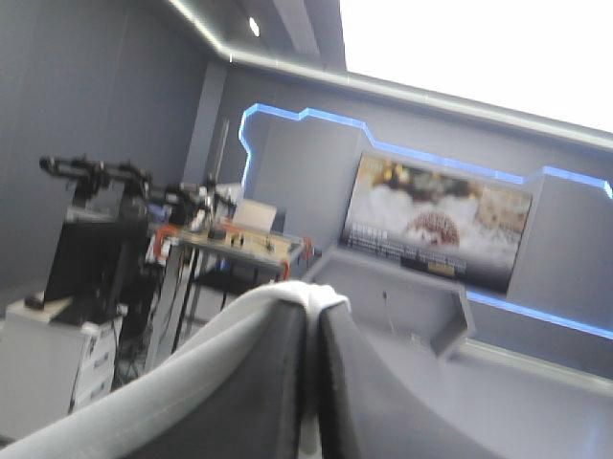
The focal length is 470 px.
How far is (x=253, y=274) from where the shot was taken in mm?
2933

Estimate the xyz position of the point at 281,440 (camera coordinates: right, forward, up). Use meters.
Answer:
(-0.003, 0.063, -0.031)

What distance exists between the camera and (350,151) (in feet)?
18.68

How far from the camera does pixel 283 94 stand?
5.83 m

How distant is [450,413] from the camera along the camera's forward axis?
3573mm

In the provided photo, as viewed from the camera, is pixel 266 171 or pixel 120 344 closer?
pixel 120 344

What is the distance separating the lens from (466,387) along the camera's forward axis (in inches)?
165.19

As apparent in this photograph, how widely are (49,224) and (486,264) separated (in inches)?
176.74

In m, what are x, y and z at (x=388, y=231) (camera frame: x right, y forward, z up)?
(0.989, 5.643, -0.292)

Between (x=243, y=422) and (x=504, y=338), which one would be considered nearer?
(x=243, y=422)

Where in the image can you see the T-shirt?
(164, 392)

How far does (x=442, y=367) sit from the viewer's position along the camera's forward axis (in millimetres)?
4610

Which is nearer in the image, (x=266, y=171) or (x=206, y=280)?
(x=206, y=280)

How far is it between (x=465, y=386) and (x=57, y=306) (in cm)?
344.1

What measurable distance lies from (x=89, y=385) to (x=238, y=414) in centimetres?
253.4

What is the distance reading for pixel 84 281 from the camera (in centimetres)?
226.7

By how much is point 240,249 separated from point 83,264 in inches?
32.55

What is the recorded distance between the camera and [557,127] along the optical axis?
5.39 metres
